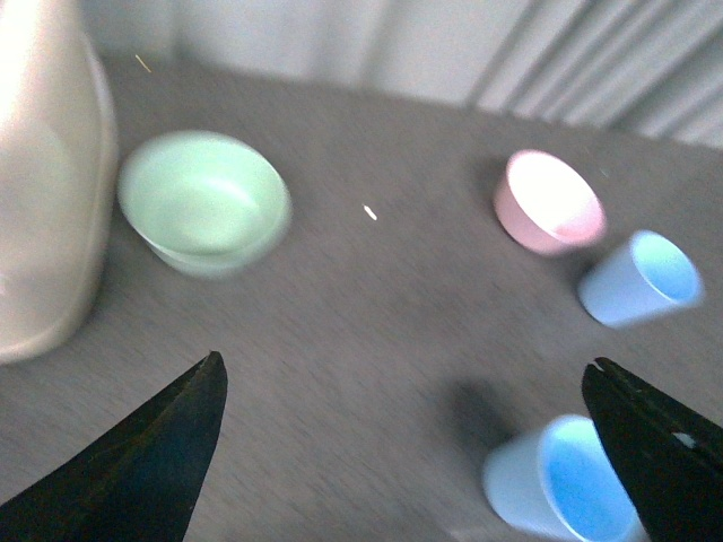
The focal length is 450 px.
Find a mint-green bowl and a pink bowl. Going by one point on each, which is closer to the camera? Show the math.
Mint-green bowl: at (201, 197), depth ≈ 38.5 cm
Pink bowl: at (548, 208), depth ≈ 53.2 cm
Comparison: 38.5 < 53.2
Answer: mint-green bowl
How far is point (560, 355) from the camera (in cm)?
43.4
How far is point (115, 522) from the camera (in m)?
0.063
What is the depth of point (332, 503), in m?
0.305
